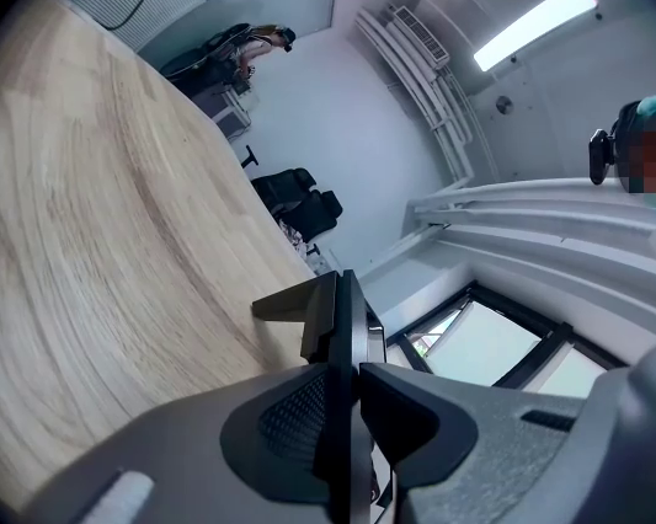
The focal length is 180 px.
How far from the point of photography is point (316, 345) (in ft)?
0.352

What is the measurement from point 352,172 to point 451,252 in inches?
60.26

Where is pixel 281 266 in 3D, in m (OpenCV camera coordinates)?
(-0.086, 0.007, 0.339)

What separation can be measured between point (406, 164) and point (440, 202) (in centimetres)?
89.4

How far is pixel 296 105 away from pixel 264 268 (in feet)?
8.831

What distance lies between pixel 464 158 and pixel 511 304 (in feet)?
5.905

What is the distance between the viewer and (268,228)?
0.409m

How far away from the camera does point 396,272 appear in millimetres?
1997

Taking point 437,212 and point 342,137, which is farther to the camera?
point 342,137

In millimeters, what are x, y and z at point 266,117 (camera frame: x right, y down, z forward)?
(-812, -1838, 2032)

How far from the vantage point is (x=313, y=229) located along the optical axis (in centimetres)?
225.5

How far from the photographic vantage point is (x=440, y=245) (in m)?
1.937

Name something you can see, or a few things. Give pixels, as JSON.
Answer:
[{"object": "thin black handset", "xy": [340, 333]}]

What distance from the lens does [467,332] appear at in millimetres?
1292

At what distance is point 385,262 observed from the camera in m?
2.023

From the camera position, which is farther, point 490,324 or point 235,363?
point 490,324

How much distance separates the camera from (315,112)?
205.4cm

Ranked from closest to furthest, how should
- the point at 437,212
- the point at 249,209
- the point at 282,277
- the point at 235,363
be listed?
the point at 235,363 → the point at 282,277 → the point at 249,209 → the point at 437,212
